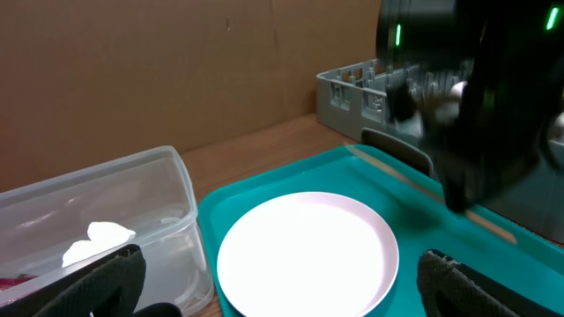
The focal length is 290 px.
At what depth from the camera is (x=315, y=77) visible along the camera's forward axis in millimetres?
667

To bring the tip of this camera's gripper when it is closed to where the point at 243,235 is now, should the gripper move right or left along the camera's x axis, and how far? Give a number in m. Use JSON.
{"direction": "left", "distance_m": 0.044}

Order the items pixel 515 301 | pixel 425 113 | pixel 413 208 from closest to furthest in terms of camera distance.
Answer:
pixel 515 301
pixel 425 113
pixel 413 208

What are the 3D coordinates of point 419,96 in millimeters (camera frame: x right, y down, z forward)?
(131, -61, 273)

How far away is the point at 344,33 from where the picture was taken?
655mm

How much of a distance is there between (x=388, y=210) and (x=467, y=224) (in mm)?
87

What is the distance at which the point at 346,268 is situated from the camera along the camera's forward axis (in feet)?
0.95

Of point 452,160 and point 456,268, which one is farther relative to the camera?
point 452,160

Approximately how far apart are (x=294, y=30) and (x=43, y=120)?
493mm

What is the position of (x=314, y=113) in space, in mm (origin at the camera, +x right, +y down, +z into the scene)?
(77, -114, 702)

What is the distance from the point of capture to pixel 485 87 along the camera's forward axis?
0.20m

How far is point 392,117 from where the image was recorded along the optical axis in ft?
0.98

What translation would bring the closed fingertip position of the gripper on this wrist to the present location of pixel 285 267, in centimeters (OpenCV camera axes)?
(0.4, 8.0, 20.6)

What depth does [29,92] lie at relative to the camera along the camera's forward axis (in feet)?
1.50

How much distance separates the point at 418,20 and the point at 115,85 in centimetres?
49.9

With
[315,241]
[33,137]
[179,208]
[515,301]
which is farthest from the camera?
[33,137]

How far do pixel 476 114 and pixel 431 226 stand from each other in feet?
0.53

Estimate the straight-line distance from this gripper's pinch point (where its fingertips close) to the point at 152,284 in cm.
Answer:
19.0

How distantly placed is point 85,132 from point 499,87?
1.961 ft

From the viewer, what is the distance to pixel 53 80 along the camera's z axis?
0.47 meters

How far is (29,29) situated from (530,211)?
70.8 centimetres

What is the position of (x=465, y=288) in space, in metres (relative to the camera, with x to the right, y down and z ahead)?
(0.046, 0.033, 0.072)

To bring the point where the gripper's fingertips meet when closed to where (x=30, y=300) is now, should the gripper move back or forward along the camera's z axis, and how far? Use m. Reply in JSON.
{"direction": "back", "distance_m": 0.037}

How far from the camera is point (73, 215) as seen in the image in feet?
1.15

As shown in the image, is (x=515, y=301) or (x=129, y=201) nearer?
(x=515, y=301)

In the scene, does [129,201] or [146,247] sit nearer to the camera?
[146,247]

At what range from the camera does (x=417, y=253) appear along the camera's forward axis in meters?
0.30
